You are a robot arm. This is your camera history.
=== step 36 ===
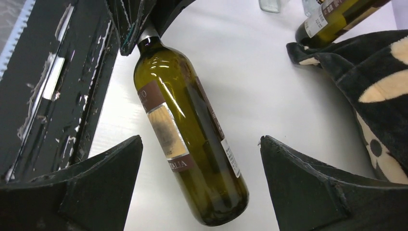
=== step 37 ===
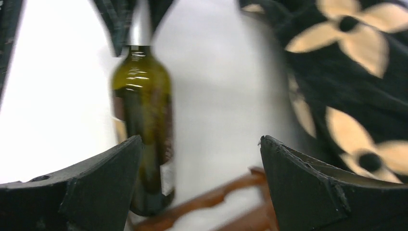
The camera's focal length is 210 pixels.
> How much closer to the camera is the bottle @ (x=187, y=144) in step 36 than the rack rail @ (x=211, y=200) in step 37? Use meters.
0.138m
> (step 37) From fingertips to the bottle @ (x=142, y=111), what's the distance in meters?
0.107m
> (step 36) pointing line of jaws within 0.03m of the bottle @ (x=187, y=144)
No
